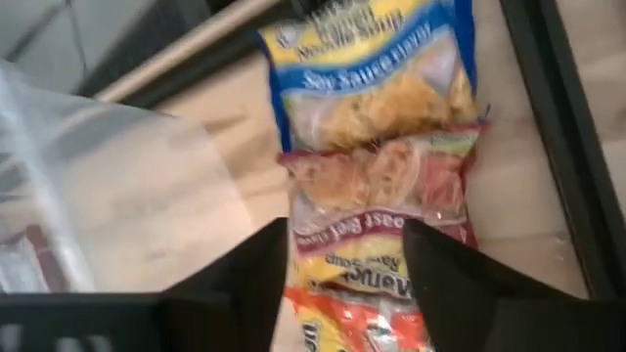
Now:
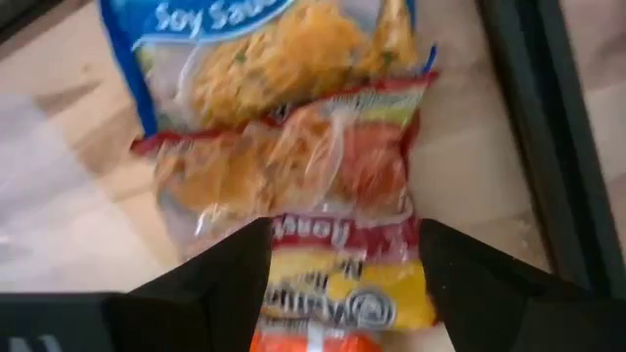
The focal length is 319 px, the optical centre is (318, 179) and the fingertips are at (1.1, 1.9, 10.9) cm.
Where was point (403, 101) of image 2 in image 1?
[463, 140]
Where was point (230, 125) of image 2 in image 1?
[345, 149]
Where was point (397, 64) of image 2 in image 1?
[461, 115]
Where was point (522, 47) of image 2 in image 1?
[553, 109]
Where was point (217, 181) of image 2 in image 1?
[332, 184]
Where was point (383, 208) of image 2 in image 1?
[444, 213]
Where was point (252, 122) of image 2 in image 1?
[358, 148]
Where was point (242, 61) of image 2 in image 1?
[356, 109]
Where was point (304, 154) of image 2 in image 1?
[393, 171]
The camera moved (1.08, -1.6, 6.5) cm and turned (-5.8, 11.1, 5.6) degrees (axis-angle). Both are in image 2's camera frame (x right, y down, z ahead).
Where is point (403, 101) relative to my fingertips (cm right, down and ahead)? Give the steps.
Match in image 1: (463, 140)
Lens distortion: small, but the parallax is too slight for a reliable depth
Depth by eye ≈ 11.9 cm
Right of the camera = (x − centre x) × depth / focal length = (403 − 318) × 11.9 / 319 = 3.2 cm
Down from the camera = (y − centre y) × depth / focal length = (101 − 179) × 11.9 / 319 = -2.9 cm
From the fingertips = (right, down, depth) − fingertips = (3.2, -2.9, 11.9) − (1.1, 1.9, 10.9) = (2.1, -4.8, 1.0) cm
Between the fingers? no
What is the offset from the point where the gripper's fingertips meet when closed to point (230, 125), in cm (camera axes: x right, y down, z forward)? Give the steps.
Match in image 1: (345, 149)
Lens distortion: small
Corrected for the turn = (345, 149) rotated by (5.8, -11.1, -5.6) degrees = (278, 116)
Shift in x = 278 − 230 = 48 px
Pixels from centre = 278 − 318 = -40 px
Depth = (focal length × move right − pixels from centre × move ahead) / shift = (319 × 1.08 − (-40) × 6.5) / 48 = (344.52 − (-260)) / 48 = 604.52 / 48 = 12.6 cm
Right of the camera = (x − centre x) × depth / focal length = (230 − 318) × 12.6 / 319 = -3.5 cm
Down from the camera = (y − centre y) × depth / focal length = (125 − 179) × 12.6 / 319 = -2.1 cm
From the fingertips = (right, down, depth) − fingertips = (-3.5, -2.1, 12.6) − (1.1, 1.9, 10.9) = (-4.6, -4.0, 1.7) cm
Between the fingers? no
